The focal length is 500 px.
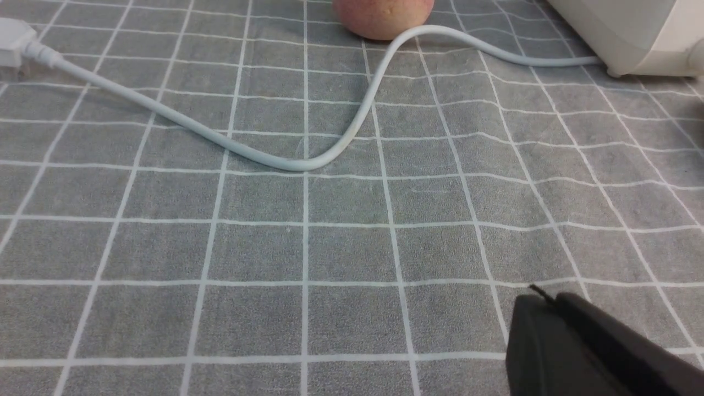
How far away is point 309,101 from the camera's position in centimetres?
33.3

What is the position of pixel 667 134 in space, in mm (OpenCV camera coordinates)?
(245, -55, 391)

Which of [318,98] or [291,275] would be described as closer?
[291,275]

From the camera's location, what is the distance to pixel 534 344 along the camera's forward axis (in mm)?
97

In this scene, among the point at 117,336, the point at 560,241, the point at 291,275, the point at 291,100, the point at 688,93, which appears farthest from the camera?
the point at 688,93

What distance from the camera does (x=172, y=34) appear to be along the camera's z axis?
360mm

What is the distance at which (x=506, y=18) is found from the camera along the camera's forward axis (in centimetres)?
48.5

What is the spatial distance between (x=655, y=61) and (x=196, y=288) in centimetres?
37.4

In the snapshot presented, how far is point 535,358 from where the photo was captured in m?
0.095

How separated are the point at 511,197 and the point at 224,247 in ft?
0.568

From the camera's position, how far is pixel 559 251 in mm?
277

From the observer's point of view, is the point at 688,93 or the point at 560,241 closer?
the point at 560,241

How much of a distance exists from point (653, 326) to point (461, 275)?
10.0cm

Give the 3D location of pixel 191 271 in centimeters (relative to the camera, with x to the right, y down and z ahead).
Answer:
(-7.4, 3.0, 22.3)

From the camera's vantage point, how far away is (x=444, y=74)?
396 mm

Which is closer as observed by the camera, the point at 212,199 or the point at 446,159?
the point at 212,199

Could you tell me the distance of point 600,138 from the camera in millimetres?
372

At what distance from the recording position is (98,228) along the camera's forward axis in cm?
23.0

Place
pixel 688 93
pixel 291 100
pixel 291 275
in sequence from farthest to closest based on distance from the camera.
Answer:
pixel 688 93 > pixel 291 100 > pixel 291 275

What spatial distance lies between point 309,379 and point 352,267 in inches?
2.42

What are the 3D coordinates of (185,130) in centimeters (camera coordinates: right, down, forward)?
(-9.9, -4.3, 29.0)

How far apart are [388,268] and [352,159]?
83 millimetres

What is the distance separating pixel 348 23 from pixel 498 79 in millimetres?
129
